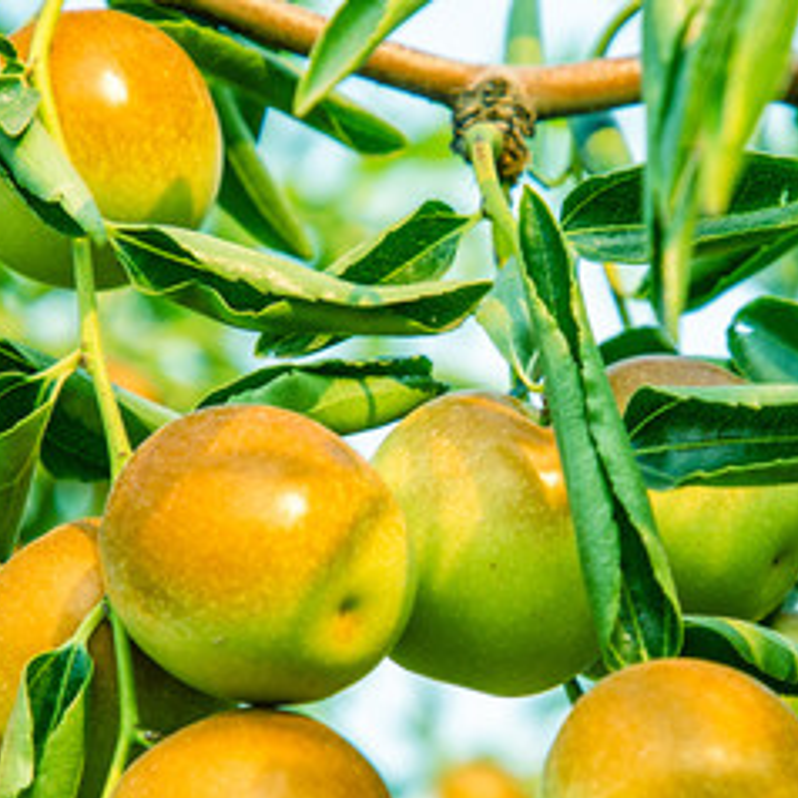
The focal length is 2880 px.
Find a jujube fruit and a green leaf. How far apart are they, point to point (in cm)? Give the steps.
Jujube fruit: at (256, 554), depth ≈ 32.6 cm
Green leaf: at (595, 457), depth ≈ 30.9 cm
Offset in the image plane ≈ 3.9 cm
Depth offset = 32.6 − 30.9 = 1.7 cm
Total distance = √(offset in the image plane² + depth offset²) = √(3.9² + 1.7²) = 4.3 cm
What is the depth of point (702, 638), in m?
0.344
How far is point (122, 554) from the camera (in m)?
0.329
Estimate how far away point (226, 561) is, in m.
0.325
